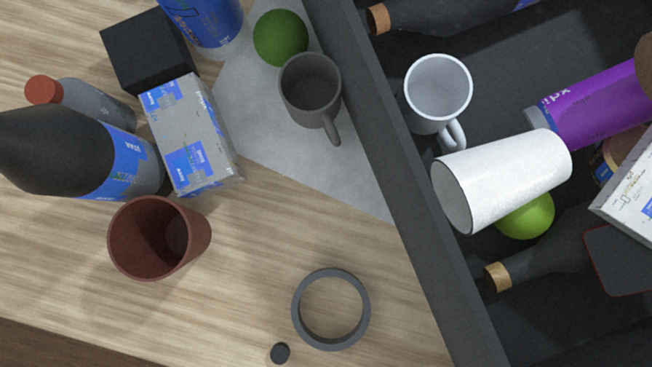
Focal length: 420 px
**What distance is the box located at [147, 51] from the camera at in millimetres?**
About 484 millimeters.

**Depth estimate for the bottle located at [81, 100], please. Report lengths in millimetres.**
About 426 millimeters.

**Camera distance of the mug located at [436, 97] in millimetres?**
About 516 millimeters.

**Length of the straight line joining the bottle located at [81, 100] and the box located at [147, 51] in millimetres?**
About 98 millimeters.

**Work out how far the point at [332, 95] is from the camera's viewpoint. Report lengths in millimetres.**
About 523 millimeters.

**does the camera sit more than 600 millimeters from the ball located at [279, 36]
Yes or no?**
No.

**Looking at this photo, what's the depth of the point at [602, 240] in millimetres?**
About 419 millimeters.

